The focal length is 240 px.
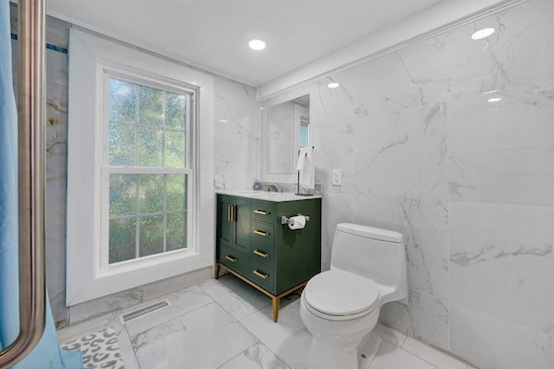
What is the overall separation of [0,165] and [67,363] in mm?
1355

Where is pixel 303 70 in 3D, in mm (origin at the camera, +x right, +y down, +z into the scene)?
(259, -1114, 2259)

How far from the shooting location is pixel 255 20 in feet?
5.34

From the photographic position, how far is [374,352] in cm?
151

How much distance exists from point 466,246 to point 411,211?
0.34m

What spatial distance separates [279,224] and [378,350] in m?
1.00

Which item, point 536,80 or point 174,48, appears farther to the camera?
point 174,48

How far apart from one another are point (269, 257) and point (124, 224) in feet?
4.14

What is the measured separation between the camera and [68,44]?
1.66 m

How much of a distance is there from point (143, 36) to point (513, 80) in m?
2.46

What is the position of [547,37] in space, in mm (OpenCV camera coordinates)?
(1341, -730, 1128)

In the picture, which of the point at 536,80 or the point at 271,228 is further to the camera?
the point at 271,228

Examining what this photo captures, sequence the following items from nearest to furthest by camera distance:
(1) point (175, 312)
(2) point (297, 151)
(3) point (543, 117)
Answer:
(3) point (543, 117)
(1) point (175, 312)
(2) point (297, 151)

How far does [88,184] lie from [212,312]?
134 cm

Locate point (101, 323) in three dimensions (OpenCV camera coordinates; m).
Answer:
(-1.28, 1.00, 1.80)

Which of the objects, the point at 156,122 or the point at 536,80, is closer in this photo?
the point at 536,80

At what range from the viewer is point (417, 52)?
156cm

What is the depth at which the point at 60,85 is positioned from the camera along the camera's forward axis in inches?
65.4

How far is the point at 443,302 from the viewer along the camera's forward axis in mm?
1487

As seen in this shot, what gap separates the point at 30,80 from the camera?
0.41 meters

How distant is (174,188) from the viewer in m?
2.31

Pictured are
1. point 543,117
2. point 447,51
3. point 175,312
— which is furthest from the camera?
point 175,312

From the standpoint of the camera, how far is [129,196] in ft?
6.79
